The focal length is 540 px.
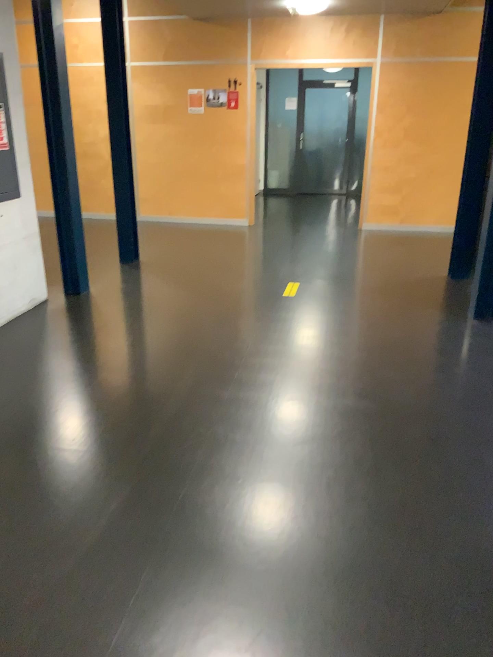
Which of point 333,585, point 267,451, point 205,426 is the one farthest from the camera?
point 205,426

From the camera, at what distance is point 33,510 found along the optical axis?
203 cm

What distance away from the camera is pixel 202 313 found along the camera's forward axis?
13.4 ft

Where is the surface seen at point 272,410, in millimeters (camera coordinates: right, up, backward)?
(137, -458, -2791)

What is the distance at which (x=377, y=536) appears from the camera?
194 cm

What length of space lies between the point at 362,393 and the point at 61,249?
2.79 metres

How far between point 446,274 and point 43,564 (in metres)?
3.98

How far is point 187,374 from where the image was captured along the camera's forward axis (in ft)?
10.5

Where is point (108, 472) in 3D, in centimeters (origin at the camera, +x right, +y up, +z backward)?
(-57, -63, -226)

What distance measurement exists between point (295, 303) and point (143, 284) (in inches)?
51.2

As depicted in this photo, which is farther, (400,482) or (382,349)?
(382,349)

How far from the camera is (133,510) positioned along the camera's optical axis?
6.71 ft

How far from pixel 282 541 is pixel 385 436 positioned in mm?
885

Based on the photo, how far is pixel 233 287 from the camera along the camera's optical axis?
455 cm

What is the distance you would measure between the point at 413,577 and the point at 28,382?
2.27 meters

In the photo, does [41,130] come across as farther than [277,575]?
Yes

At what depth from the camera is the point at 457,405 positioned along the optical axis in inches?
109

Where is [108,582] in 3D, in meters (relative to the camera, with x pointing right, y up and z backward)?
(-0.43, -0.82, -1.72)

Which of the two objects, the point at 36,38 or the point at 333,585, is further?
the point at 36,38

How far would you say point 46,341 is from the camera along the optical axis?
12.0 ft

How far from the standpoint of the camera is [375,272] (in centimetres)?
499

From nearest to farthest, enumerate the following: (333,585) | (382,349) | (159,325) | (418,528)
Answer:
(333,585) < (418,528) < (382,349) < (159,325)

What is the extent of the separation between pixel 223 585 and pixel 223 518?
0.30 m
